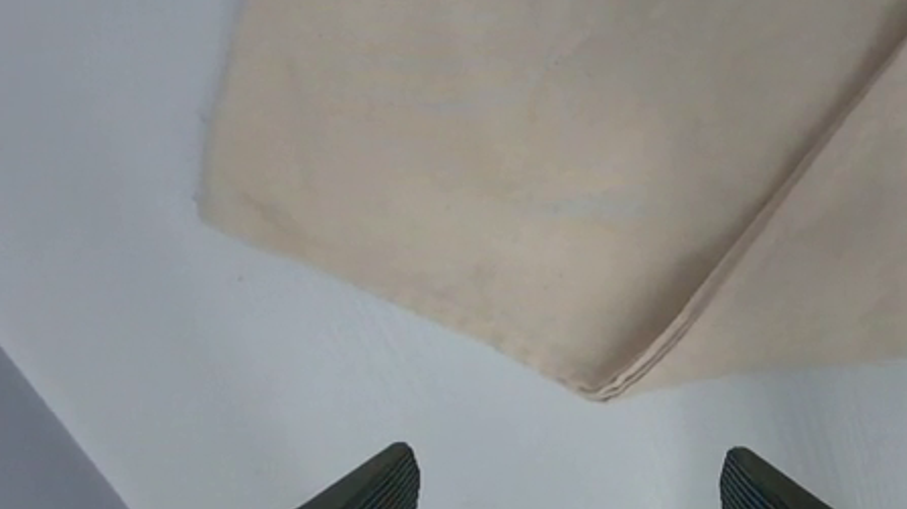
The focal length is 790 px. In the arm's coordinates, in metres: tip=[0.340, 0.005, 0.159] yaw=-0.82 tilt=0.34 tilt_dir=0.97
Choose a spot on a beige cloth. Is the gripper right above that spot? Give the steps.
Beige cloth: at (652, 122)
Going straight down, the gripper lands at: (605, 200)
Gap right in the image ≈ 0.015 m
Gap up in the image ≈ 0.027 m
Image right, in the arm's axes = (cos(yaw), sin(yaw)) = (cos(-0.82), sin(-0.82)) = (0.682, -0.731)
Image up, in the arm's axes = (-sin(yaw), cos(yaw)) = (0.731, 0.682)
Move = gap right · image right + gap up · image up = 0.015 · (0.682, -0.731) + 0.027 · (0.731, 0.682) = (0.030, 0.007) m
New position = tip + move = (0.340, 0.005) + (0.030, 0.007) = (0.370, 0.012) m
Length of the move = √(0.030² + 0.007²) = 0.031 m
Lined up (within 0.02 m)? 0.031 ≥ 0.02, so no
